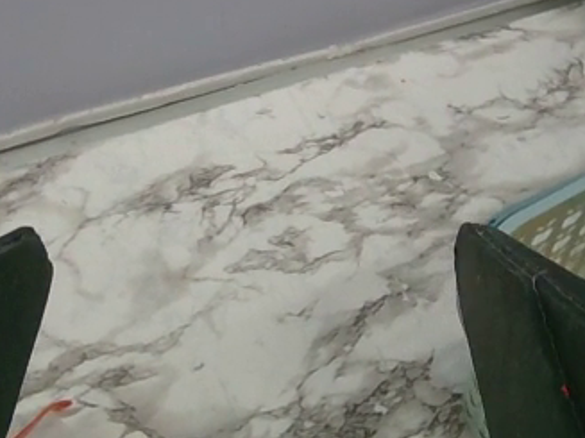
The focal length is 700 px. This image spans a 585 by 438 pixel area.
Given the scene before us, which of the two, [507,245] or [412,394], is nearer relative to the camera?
[507,245]

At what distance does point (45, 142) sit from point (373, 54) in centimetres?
31.8

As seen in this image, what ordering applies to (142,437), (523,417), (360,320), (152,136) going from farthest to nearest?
(152,136)
(360,320)
(142,437)
(523,417)

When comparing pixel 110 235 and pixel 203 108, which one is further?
pixel 203 108

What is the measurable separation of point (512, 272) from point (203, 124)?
1.733 feet

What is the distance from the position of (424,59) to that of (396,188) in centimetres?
16.1

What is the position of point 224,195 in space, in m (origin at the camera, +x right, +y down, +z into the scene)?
(-0.056, -0.020, 0.581)

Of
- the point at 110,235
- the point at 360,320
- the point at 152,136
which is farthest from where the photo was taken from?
the point at 152,136

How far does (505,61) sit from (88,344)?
1.492ft

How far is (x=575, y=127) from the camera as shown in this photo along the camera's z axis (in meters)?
0.619

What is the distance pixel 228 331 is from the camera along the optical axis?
0.513 m

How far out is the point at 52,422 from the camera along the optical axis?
475mm

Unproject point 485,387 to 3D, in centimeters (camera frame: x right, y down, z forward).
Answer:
(3.7, 3.2, 13.8)

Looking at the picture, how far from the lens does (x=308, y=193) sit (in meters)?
0.581

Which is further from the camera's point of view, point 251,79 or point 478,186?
point 251,79

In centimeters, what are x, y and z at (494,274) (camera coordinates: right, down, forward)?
(3.6, 1.0, 12.8)

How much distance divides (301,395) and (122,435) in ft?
0.396

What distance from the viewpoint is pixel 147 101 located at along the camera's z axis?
2.106 feet

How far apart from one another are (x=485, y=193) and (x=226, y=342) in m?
0.244

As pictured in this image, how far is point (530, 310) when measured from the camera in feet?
0.363

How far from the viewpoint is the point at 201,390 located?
0.489 m

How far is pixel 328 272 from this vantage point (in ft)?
1.770

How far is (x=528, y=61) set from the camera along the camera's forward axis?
0.667 m
